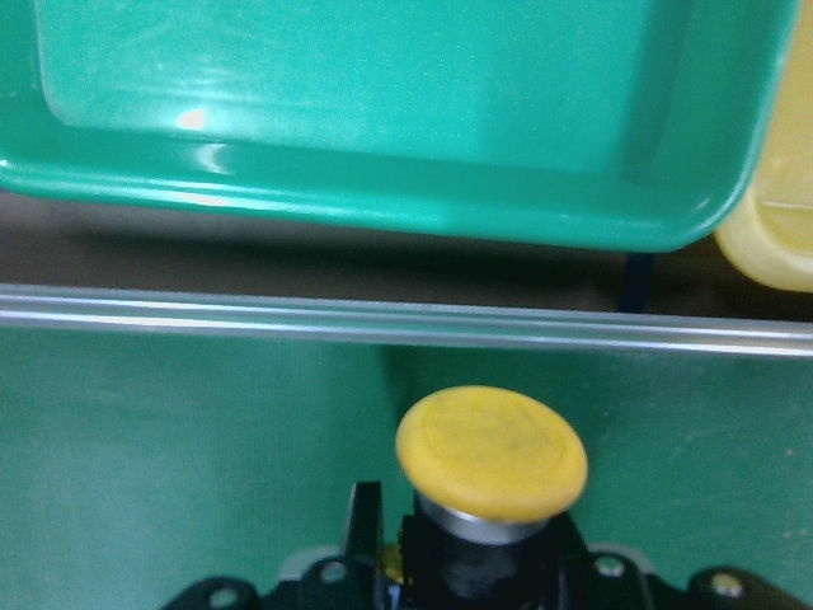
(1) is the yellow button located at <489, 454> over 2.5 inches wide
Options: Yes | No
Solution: No
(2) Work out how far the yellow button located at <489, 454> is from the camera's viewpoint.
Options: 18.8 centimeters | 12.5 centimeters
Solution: 12.5 centimeters
